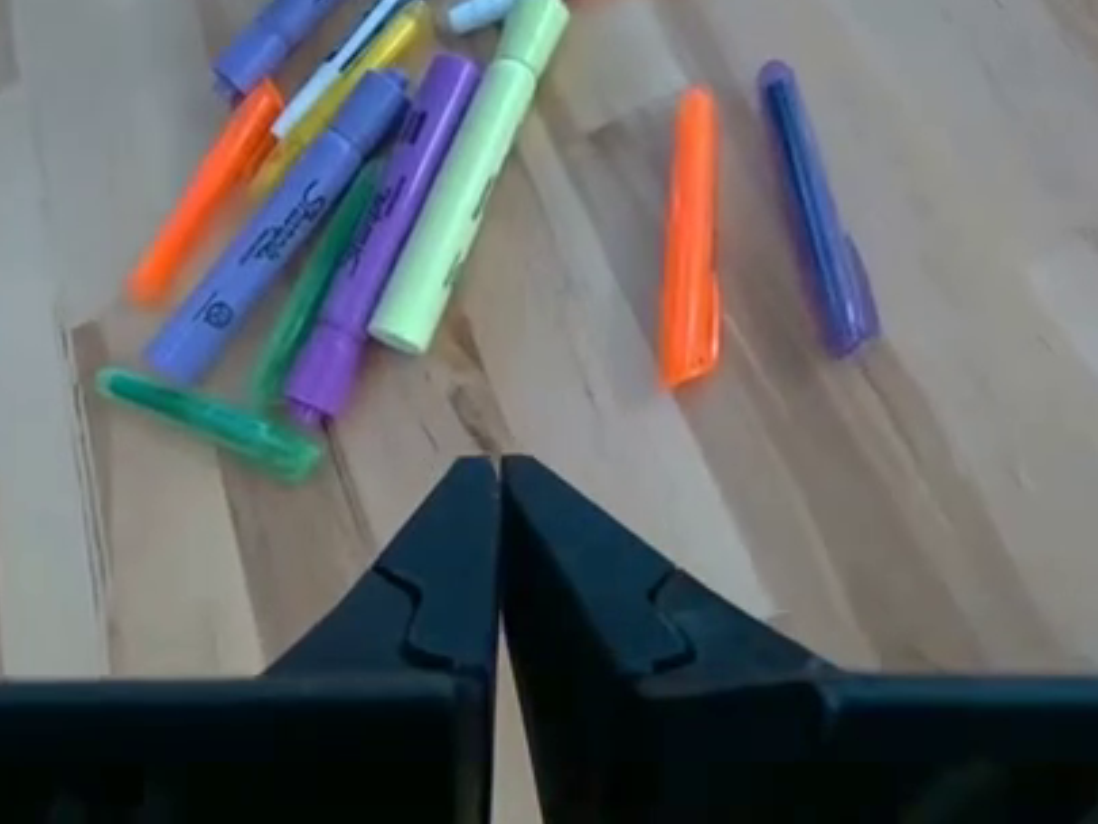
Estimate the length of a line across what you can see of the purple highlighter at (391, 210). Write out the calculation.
Actual size ~ 12.0 cm
Endpoints: (304, 422), (455, 56)
Apparent size = sqrt((455 - 304)**2 + (422 - 56)**2) = 396 px
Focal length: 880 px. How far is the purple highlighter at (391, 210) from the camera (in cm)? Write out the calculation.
Distance = focal length * actual size / apparent size = 880 * 12.0 / 396 = 26.7 cm
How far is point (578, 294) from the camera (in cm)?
25.0
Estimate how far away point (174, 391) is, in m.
0.27
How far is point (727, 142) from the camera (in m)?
0.25
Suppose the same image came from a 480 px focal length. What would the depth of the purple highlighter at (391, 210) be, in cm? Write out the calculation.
Distance = focal length * actual size / apparent size = 480 * 12.0 / 396 = 14.5 cm
